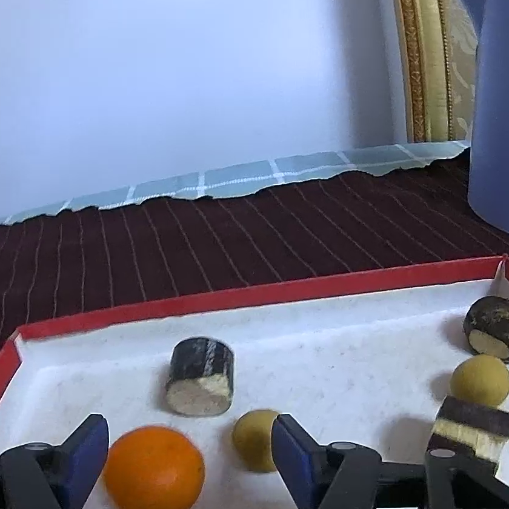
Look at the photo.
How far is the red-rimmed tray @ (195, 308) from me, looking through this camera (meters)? Around 0.264 m.
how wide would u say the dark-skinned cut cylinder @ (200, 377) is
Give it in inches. Best guess: 1.3 in.
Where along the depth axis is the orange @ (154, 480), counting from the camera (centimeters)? It's roughly 17.3 cm from the lens.
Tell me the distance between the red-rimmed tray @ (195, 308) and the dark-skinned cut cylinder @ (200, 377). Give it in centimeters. They're about 6.1 cm apart.
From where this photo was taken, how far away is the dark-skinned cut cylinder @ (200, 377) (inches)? Depth: 8.4 in.
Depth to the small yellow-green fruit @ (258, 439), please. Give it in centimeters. Looks like 18.9 cm.
